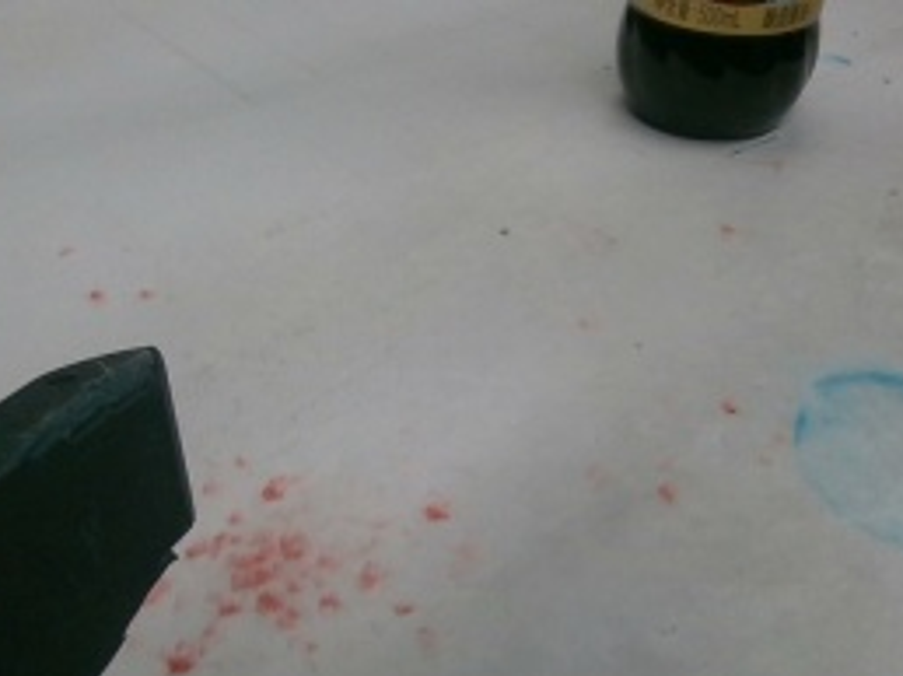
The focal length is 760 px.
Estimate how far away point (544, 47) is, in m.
0.303
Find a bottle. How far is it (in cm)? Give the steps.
Pixel: (719, 57)
Edge pixels: (621, 70), (810, 70)
Size in pixels = 810 − 621 = 189 px
Physical size ≈ 6.0 cm
Depth = focal length × physical size / size in pixels = 760 × 6.0 / 189 = 24.1 cm
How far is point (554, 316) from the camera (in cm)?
19.0
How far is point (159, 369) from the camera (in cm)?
7.8
